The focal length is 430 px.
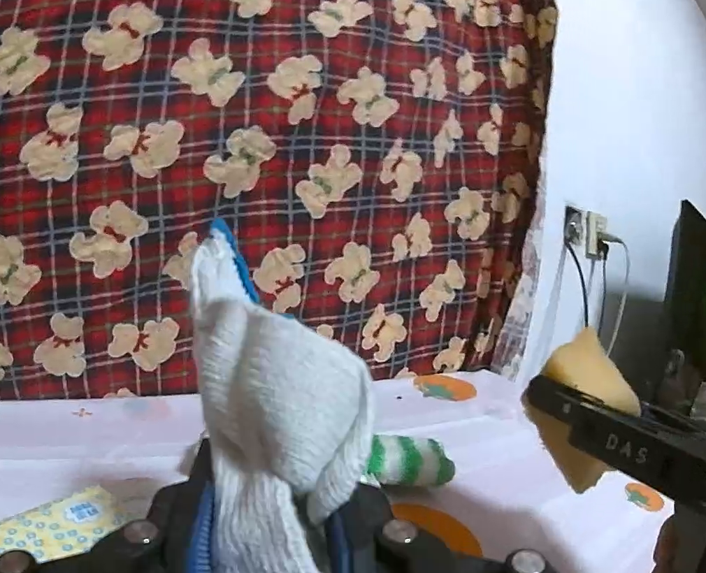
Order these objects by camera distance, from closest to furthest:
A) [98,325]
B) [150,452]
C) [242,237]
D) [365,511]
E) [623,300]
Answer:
1. [365,511]
2. [150,452]
3. [98,325]
4. [242,237]
5. [623,300]

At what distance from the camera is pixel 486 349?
2.151 feet

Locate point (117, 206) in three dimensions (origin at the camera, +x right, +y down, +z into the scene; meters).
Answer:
(-0.215, -0.081, 0.352)

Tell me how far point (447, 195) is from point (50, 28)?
517mm

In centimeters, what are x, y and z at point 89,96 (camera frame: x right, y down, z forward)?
(-23.4, -19.1, 31.9)

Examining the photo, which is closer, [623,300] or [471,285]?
[471,285]

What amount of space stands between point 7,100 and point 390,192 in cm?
43.6

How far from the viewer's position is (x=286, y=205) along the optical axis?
1.477 feet

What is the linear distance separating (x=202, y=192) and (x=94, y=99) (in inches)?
5.71

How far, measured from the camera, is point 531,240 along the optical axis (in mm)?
607

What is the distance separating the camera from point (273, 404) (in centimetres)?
8.8

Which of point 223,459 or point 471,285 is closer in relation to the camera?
point 223,459

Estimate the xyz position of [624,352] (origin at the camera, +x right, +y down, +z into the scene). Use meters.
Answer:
(0.645, 0.125, 0.848)

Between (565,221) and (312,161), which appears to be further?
(565,221)

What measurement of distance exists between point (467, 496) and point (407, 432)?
11.9 cm

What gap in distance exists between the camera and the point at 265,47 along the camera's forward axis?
401 millimetres

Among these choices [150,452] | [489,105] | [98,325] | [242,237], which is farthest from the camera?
[489,105]

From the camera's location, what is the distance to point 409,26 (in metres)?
0.477

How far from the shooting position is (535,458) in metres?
0.386

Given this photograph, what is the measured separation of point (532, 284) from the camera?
627 mm

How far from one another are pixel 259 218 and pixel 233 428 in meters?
0.369

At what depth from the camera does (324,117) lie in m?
0.446

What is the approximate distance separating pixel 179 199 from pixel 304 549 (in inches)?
14.58
